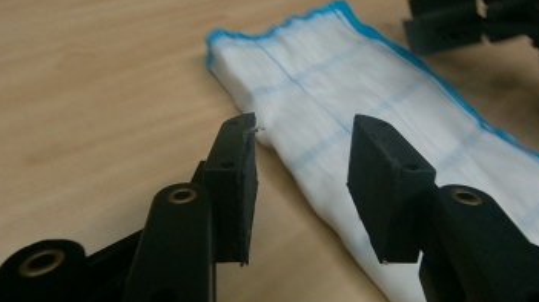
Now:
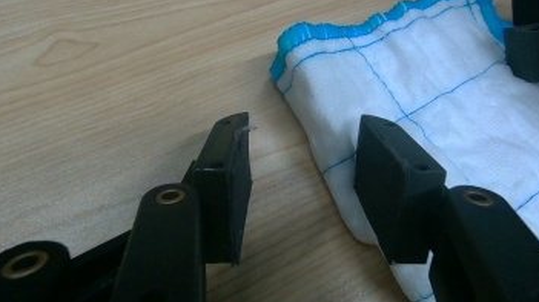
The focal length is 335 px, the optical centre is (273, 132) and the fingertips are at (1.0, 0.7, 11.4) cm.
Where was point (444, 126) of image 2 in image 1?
[314, 85]
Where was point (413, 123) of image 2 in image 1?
[293, 84]
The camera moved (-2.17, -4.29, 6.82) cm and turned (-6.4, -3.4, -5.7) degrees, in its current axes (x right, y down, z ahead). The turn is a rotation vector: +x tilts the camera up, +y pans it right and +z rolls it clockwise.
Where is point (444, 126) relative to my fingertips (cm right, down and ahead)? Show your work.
In image 1: (314, 85)
Lens distortion: small
Without the rotation = (314, 85) rotated by (6.4, 3.4, 5.7) degrees = (342, 51)
Disparity in x = 342 - 444 = -102 px
Pixels from centre = 342 - 273 = 69 px
Depth = (focal length · move right - pixels from centre · move ahead) / disparity = (335 · (-2.17) - 69 · 6.82) / (-102) = (-726.95 - 470.58) / (-102) = -1197.53 / (-102) = 11.7 cm
Right of the camera = (x - centre x) · depth / focal length = (444 - 273) · 11.7 / 335 = 6.0 cm
Down from the camera = (y - centre y) · depth / focal length = (126 - 132) · 11.7 / 335 = -0.2 cm
From the fingertips = (right, down, depth) - fingertips = (6.0, -0.2, 11.7) - (1.0, 0.7, 11.4) = (5.0, -0.9, 0.3) cm
Between the fingers? no
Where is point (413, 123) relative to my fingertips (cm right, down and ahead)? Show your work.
In image 1: (293, 84)
Lens distortion: small
Without the rotation = (293, 84) rotated by (6.4, 3.4, 5.7) degrees = (320, 48)
Disparity in x = 320 - 413 = -93 px
Pixels from centre = 320 - 273 = 47 px
Depth = (focal length · move right - pixels from centre · move ahead) / disparity = (335 · (-2.17) - 47 · 6.82) / (-93) = (-726.95 - 320.54) / (-93) = -1047.49 / (-93) = 11.3 cm
Right of the camera = (x - centre x) · depth / focal length = (413 - 273) · 11.3 / 335 = 4.7 cm
Down from the camera = (y - centre y) · depth / focal length = (123 - 132) · 11.3 / 335 = -0.3 cm
From the fingertips = (right, down, depth) - fingertips = (4.7, -0.3, 11.3) - (1.0, 0.7, 11.4) = (3.7, -1.0, -0.1) cm
Between the fingers? maybe
